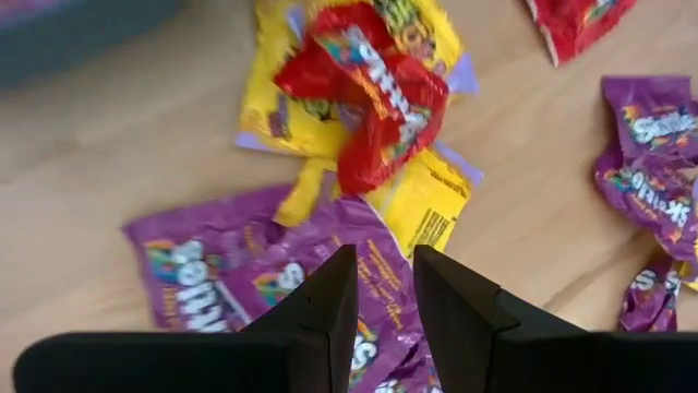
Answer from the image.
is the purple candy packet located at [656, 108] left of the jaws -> no
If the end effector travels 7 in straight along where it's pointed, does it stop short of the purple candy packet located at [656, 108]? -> no
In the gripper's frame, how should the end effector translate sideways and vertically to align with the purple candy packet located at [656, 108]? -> 7.2 in right / 1.3 in up
